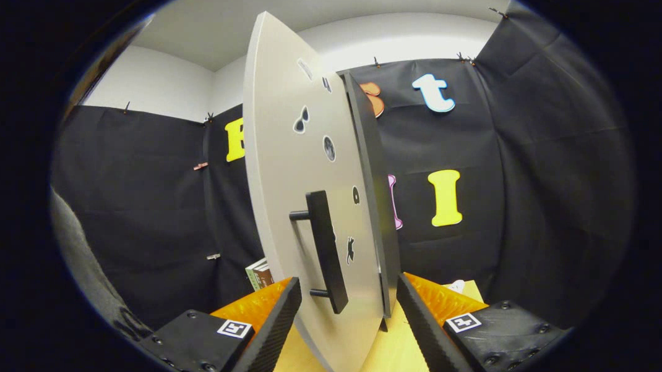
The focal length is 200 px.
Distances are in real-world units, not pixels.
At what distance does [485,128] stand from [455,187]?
0.448 metres

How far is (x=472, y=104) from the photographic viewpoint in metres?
0.871

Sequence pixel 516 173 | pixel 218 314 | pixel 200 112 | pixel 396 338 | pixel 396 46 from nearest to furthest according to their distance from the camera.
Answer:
pixel 218 314, pixel 396 338, pixel 516 173, pixel 396 46, pixel 200 112

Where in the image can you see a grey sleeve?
[85,272]

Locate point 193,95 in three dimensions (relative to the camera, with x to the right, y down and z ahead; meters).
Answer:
(-1.327, -0.991, 1.399)

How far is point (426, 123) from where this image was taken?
37.50 inches

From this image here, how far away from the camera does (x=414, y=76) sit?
3.194 feet

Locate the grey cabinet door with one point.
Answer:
(292, 198)

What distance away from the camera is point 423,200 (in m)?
0.943

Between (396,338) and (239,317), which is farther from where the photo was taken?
(396,338)

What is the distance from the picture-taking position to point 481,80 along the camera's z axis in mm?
845

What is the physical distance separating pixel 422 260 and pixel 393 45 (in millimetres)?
1633

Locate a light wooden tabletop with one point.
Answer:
[391, 364]

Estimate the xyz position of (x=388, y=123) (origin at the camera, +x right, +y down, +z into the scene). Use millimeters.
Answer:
(304, -387, 1014)

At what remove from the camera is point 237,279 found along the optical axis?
43.74 inches

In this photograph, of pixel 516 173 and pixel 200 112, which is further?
pixel 200 112

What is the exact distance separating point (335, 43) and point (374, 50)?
1.081 ft

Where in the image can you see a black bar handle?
(326, 250)

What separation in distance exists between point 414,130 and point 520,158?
25.21 inches

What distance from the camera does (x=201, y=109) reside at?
149.7 cm

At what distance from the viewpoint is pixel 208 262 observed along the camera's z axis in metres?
1.041
